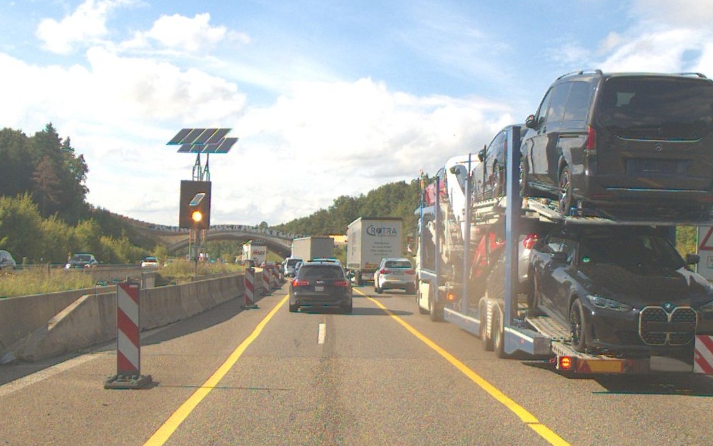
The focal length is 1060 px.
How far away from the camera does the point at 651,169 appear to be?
42.4ft

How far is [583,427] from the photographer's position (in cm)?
993

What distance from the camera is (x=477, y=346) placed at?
19.2 metres

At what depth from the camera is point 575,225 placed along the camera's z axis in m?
15.1

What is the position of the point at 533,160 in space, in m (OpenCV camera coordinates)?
(2.78, -0.93, 16.62)

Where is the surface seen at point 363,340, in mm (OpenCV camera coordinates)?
(128, 2128, 20098)

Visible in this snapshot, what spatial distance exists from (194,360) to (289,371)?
1.95m

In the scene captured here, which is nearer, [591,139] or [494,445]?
[494,445]

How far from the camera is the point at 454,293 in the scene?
83.5ft

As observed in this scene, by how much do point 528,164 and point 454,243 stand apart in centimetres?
905

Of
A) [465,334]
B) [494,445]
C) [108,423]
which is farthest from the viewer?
[465,334]

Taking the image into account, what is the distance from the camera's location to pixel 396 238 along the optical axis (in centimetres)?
6455

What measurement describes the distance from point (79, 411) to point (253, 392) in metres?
2.30

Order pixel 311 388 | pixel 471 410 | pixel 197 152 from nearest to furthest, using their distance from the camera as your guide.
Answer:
pixel 471 410, pixel 311 388, pixel 197 152

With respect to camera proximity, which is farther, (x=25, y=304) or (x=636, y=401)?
(x=25, y=304)

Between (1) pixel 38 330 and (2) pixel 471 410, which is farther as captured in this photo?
(1) pixel 38 330

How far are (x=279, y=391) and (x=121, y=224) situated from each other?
9.08 feet

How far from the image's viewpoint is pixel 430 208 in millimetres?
27827

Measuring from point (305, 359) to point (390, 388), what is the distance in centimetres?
341

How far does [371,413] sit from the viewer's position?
10.5 m

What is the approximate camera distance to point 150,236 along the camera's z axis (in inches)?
504

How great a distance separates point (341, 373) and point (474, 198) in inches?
289

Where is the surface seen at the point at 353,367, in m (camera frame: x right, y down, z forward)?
(-0.04, 1.98, 15.14)
